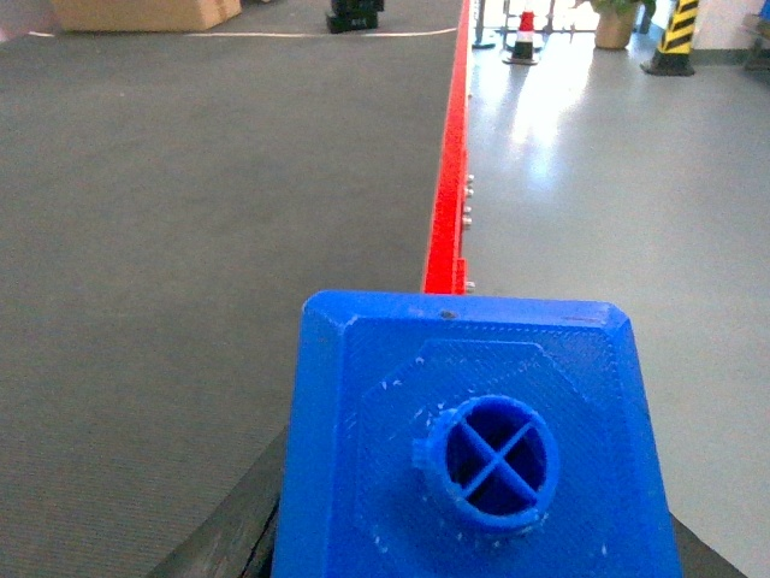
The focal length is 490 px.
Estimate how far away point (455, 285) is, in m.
0.479
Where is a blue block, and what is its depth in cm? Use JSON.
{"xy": [472, 440], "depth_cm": 6.1}
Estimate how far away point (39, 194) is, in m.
0.651
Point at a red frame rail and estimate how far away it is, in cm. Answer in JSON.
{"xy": [445, 265], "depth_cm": 50.0}
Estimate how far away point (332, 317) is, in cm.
6.6
